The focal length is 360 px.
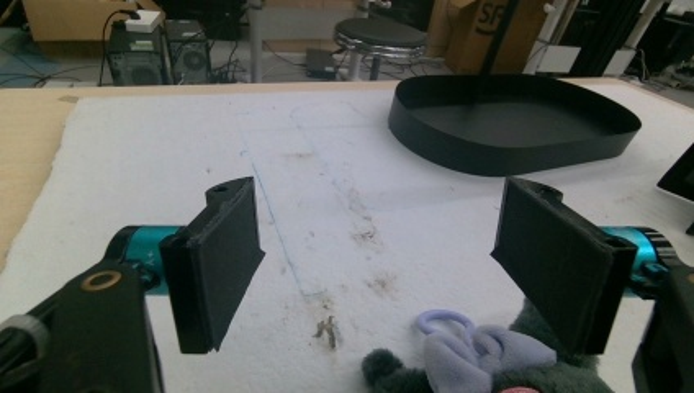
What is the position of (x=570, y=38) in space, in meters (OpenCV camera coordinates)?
(1.357, -0.962, 2.143)

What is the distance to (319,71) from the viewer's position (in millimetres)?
2176

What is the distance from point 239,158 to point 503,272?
0.679ft

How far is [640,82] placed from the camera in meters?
3.149

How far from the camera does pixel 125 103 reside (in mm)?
326

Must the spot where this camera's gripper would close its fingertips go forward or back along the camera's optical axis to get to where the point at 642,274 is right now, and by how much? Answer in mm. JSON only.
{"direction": "back", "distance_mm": 41}

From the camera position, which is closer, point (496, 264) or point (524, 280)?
point (524, 280)

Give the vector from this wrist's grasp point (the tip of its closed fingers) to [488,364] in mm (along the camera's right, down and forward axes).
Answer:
(40, 51, 10)

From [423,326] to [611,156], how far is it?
32.4 cm

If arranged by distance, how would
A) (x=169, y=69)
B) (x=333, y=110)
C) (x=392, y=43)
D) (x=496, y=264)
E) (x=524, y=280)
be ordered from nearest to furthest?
(x=524, y=280), (x=496, y=264), (x=333, y=110), (x=392, y=43), (x=169, y=69)

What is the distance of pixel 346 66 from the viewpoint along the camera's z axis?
2158 mm

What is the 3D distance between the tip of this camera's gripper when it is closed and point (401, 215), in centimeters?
14.1

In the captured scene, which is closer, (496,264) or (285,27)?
(496,264)

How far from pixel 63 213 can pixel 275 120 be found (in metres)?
0.182

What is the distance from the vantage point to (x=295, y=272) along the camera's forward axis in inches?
7.84

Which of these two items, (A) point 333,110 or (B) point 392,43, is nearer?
(A) point 333,110

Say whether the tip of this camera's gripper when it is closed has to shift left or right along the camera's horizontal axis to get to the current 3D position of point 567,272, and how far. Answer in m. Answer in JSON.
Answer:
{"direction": "right", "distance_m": 0.040}

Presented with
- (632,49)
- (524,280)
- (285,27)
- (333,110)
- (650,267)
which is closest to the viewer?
(650,267)

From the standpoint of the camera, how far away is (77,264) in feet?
0.606

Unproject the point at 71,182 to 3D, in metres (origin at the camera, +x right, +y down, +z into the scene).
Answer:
(-0.183, -0.009, 0.233)

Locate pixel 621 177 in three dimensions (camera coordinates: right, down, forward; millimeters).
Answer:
(265, -18, 341)

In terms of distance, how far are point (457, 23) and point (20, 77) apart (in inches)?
101.25

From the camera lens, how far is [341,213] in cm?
24.4

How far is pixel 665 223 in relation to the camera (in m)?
0.289

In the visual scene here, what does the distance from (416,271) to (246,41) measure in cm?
262.7

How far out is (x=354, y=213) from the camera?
0.805 feet

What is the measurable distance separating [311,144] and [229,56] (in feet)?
7.174
